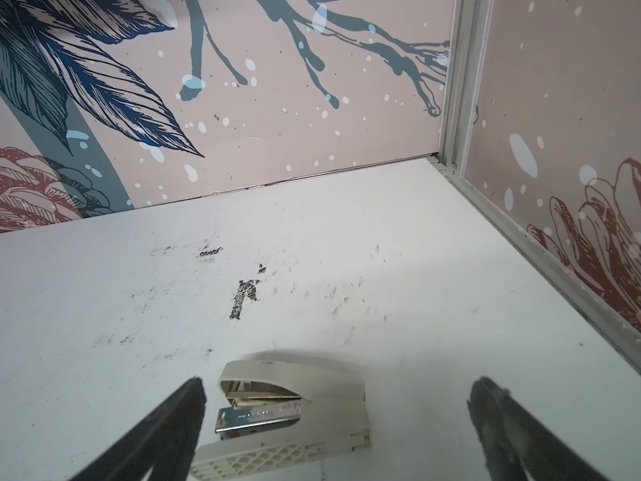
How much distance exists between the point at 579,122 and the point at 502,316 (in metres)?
0.201

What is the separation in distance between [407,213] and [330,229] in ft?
0.330

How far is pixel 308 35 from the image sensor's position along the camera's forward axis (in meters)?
0.381

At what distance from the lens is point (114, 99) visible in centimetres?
41.3

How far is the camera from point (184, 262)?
0.332m

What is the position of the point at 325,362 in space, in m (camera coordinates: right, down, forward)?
(0.005, 0.089, 0.212)

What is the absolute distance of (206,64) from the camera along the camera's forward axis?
15.60 inches

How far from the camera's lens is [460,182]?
45.3cm

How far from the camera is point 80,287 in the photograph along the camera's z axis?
0.326m

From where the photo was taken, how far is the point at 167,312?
0.911 ft

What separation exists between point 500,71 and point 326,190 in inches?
10.95

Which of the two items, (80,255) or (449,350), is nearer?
(449,350)

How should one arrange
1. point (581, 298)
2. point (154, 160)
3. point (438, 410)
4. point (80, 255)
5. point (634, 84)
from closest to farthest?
point (438, 410) < point (634, 84) < point (581, 298) < point (80, 255) < point (154, 160)

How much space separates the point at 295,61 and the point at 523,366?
0.435 metres

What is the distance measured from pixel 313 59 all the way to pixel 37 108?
398 mm

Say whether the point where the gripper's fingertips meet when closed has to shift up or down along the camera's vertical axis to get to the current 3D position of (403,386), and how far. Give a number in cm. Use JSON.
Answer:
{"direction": "down", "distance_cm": 4.8}

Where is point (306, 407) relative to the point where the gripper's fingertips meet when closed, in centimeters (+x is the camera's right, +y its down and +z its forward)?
(-1.4, 4.6, 7.2)

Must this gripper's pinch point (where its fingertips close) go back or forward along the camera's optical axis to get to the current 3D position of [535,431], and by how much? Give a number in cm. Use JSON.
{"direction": "back", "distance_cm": 3.0}

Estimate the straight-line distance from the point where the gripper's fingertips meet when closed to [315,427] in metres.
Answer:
0.078

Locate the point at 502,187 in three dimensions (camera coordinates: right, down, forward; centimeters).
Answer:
(26.9, -7.3, 37.6)

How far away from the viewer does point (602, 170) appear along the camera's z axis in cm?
23.3

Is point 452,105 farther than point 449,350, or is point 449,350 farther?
point 452,105

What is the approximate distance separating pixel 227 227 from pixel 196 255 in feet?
0.183

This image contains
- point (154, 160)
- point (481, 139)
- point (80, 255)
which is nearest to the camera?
point (80, 255)

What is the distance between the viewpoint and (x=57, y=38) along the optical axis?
0.370 meters

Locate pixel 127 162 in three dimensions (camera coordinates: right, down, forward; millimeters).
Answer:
(-311, -120, 460)

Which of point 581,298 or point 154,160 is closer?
point 581,298
